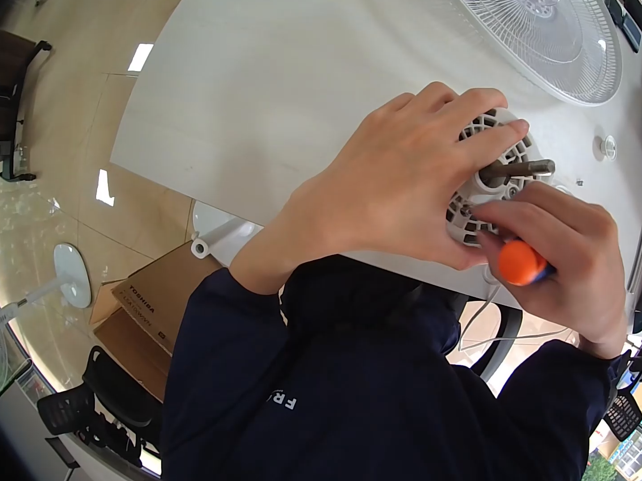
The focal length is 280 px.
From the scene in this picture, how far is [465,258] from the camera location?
17.7 cm

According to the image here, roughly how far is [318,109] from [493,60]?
266 millimetres

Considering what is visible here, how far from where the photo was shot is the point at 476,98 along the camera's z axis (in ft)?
0.47

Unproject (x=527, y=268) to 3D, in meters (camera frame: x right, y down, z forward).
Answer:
(0.112, 0.017, 0.119)

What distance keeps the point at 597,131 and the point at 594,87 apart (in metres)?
0.10

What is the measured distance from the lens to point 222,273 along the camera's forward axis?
1.150 feet

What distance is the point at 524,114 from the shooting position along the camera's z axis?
28.9 cm

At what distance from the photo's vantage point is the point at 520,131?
5.94 inches

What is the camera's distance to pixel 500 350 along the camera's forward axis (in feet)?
1.64

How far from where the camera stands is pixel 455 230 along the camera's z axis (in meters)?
0.19

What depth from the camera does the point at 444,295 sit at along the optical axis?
1.732ft

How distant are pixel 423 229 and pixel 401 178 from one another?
0.118ft

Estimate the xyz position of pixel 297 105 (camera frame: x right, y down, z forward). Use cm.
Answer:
(-3.1, -15.4, 29.0)

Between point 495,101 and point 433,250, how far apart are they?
0.384 ft

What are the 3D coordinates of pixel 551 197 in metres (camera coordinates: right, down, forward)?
(0.128, -0.023, 0.113)

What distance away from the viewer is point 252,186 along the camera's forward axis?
318 mm
